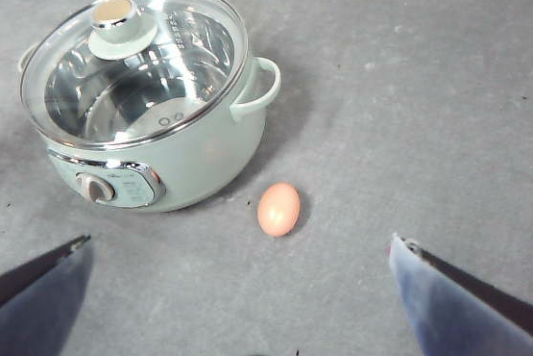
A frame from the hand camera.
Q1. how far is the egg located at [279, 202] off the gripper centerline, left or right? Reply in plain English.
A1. The side-to-side move that centers the gripper on the egg located at [279, 202] is 28 mm to the right.

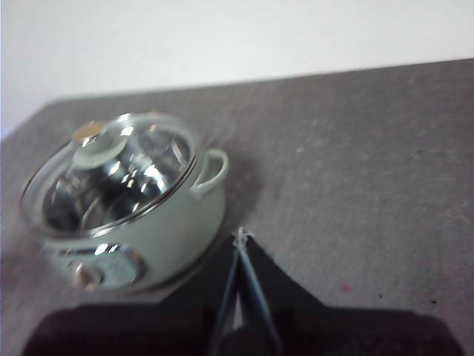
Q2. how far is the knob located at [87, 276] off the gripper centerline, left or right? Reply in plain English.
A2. The side-to-side move that centers the gripper on the knob located at [87, 276] is 176 mm to the left.

